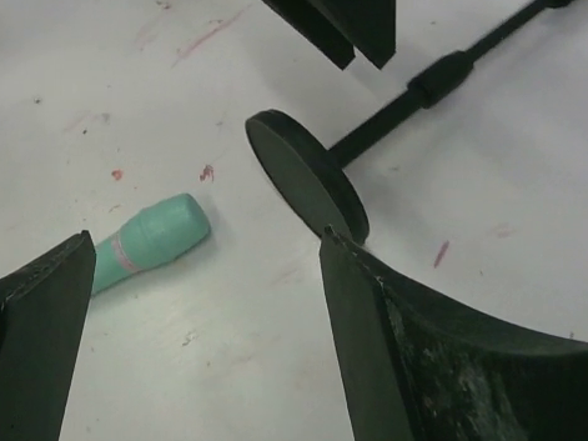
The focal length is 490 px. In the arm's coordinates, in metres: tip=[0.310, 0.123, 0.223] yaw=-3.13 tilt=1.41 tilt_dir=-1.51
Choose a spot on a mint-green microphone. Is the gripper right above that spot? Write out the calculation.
Mint-green microphone: pixel (166, 229)
Where the gripper would land: (326, 364)
Offset right in the picture ≈ -0.100 m
Offset up in the picture ≈ 0.096 m
Picture right, in the arm's axes = (cos(yaw), sin(yaw)) = (cos(-3.13), sin(-3.13)) = (-1.000, -0.012)
Picture up, in the arm's axes = (-sin(yaw), cos(yaw)) = (0.012, -1.000)
Move = offset right * picture right + offset up * picture up = -0.100 * (-1.000, -0.012) + 0.096 * (0.012, -1.000) = (0.101, -0.095) m
New position = tip + move = (0.310, 0.123) + (0.101, -0.095) = (0.411, 0.028) m
Length of the move = sqrt(0.101^2 + (-0.095)^2) = 0.139 m
Lined up (within 0.02 m)? 0.139 >= 0.02, so no
